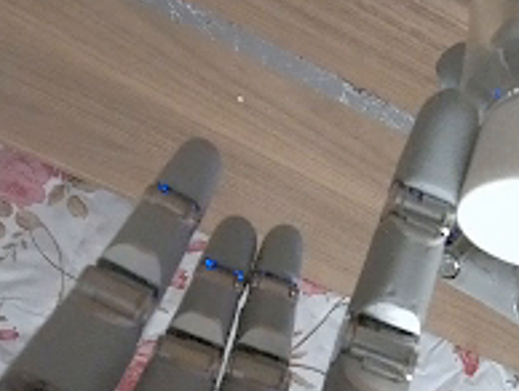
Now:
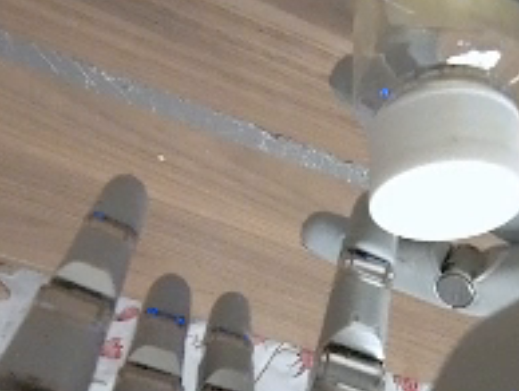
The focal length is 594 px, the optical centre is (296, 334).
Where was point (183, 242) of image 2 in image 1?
[254, 184]
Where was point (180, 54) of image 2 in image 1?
out of view
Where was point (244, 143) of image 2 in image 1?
[325, 93]
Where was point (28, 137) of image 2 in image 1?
[112, 62]
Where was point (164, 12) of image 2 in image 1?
out of view
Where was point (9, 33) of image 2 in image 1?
out of view
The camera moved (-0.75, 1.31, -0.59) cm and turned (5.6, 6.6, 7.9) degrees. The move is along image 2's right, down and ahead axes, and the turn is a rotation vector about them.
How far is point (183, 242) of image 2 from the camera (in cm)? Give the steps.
In image 1: (254, 184)
Lens distortion: small, but non-square pixels can throw off triangulation
Depth by eye ≈ 46.1 cm
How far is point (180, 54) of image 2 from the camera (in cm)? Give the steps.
In image 1: out of view, so can't triangulate
Depth by eye ≈ 30.3 cm
